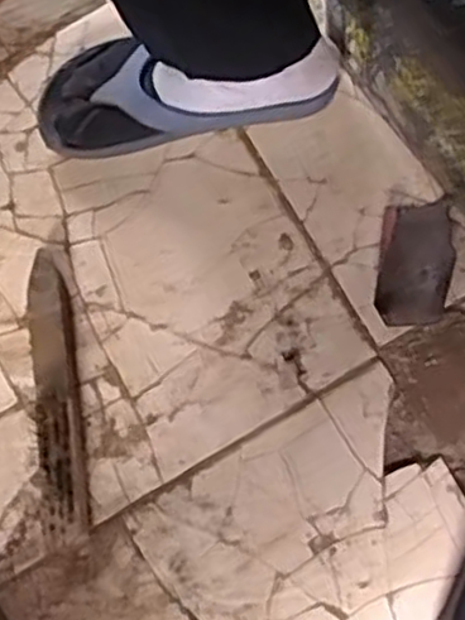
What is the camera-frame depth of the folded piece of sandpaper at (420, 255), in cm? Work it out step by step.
Edge pixels: (423, 203), (409, 327)
True size parallel to the image plane ≈ 10.3 cm
Size in the image = sqrt((423 - 409)^2 + (327 - 203)^2) = 125 px
Focal length ≈ 870 px
Depth = focal length * true size / size in the image = 870 * 10.3 / 125 = 71.7 cm
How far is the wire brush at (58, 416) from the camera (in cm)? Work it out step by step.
Edge pixels: (43, 248), (71, 545)
True size parallel to the image plane ≈ 24.2 cm
Size in the image = sqrt((71 - 43)^2 + (545 - 248)^2) = 298 px
Depth = focal length * true size / size in the image = 870 * 24.2 / 298 = 70.7 cm
